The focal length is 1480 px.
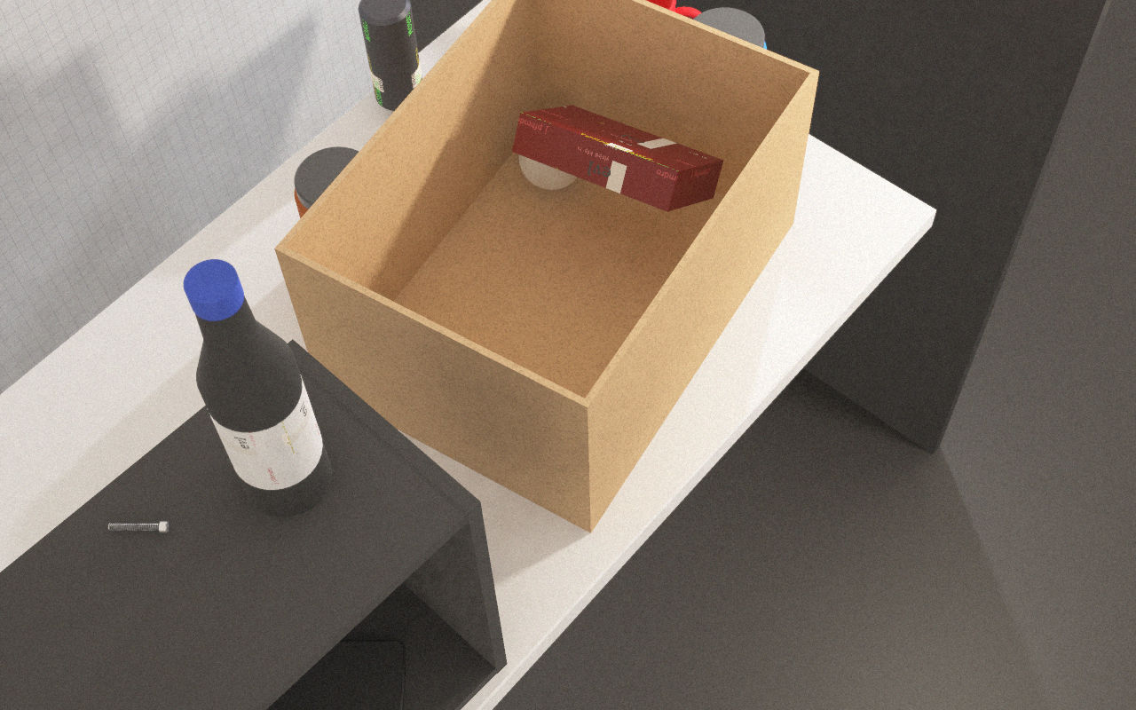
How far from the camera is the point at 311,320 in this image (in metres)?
1.286

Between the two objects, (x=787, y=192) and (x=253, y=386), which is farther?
(x=787, y=192)

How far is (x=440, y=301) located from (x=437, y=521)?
0.490 metres

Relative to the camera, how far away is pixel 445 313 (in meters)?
1.437

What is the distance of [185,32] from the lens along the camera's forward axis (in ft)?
5.681

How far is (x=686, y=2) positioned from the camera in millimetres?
1993

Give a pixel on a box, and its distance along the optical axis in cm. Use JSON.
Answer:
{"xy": [618, 156], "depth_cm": 133.3}

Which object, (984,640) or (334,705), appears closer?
(334,705)

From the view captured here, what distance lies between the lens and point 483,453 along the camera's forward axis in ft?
4.277

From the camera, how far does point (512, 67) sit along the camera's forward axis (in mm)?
1452

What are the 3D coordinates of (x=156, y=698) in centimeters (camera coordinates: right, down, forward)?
(-25.8, 21.5, 92.4)

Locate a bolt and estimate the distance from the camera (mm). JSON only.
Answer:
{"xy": [159, 527], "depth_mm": 980}

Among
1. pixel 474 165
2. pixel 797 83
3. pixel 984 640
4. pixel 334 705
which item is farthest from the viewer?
pixel 984 640

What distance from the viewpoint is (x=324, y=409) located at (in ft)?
3.393

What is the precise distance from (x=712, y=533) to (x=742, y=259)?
3.234ft

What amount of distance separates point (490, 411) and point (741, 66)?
40.0 centimetres

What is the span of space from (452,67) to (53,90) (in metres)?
0.541

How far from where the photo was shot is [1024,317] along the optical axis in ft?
8.123

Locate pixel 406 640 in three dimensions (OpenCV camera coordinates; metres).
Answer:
(-0.136, 0.241, 1.248)
